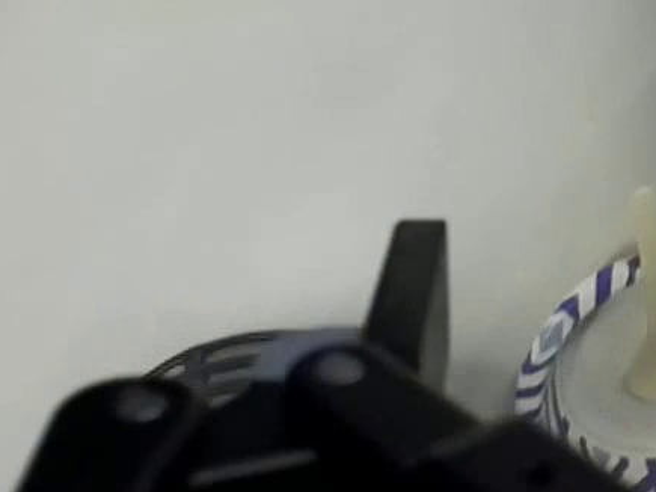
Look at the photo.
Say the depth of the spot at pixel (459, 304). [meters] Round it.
0.50 m
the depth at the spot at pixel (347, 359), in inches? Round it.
5 in
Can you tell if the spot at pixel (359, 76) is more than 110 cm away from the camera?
no
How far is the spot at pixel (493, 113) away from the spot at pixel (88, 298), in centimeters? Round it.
19 cm
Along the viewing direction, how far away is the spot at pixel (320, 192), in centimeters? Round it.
48 cm
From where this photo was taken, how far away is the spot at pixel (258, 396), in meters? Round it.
0.12 m
